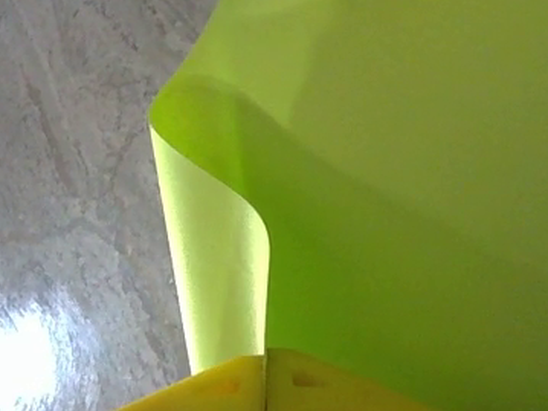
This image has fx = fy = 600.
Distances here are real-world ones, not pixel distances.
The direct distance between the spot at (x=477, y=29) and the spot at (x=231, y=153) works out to 52 mm.
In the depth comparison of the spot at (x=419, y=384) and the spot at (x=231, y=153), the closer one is the spot at (x=419, y=384).
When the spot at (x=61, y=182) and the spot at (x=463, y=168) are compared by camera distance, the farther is the spot at (x=61, y=182).
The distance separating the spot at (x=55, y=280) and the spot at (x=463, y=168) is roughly 129 mm.
